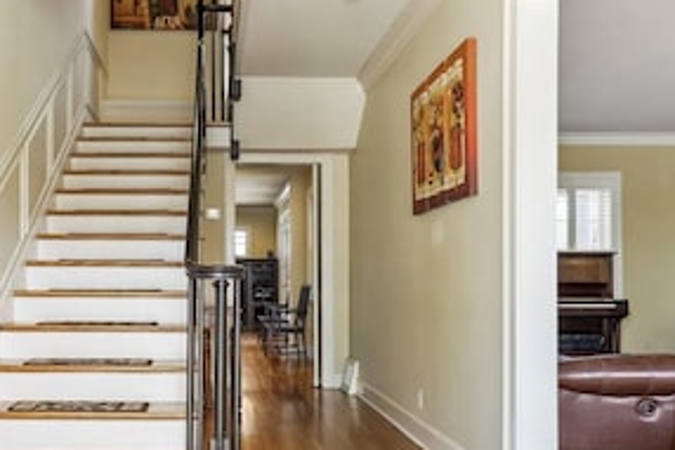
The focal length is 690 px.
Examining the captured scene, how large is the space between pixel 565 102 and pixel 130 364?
5074 mm

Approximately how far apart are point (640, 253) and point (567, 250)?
0.91m

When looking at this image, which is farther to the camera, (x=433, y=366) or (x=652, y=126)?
(x=652, y=126)

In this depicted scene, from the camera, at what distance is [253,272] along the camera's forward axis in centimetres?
1424

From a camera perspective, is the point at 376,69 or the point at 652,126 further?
the point at 652,126

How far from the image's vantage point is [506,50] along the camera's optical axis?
10.6 ft

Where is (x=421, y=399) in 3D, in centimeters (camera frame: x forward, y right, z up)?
(436, 50, -110)

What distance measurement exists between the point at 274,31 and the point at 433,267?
1.94 metres

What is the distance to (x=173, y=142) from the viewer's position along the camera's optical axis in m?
6.18

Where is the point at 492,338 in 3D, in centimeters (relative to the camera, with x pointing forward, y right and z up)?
(328, 68, -53)

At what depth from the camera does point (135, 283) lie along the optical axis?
4.21 meters

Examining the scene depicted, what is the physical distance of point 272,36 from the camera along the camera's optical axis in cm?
490

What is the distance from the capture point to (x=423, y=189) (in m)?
4.34

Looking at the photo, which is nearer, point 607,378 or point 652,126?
point 607,378

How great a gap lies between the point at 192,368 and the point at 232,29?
2.85 meters

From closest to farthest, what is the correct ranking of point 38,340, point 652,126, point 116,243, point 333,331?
point 38,340
point 116,243
point 333,331
point 652,126

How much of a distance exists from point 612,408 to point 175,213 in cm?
302

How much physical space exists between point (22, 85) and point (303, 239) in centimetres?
720

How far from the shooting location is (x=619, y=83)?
6.43 meters

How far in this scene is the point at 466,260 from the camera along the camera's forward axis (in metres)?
3.66

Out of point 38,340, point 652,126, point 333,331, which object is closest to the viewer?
point 38,340

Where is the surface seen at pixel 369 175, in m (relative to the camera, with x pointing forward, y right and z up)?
(5.99, 0.23, 0.40)

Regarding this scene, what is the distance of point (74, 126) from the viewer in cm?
585
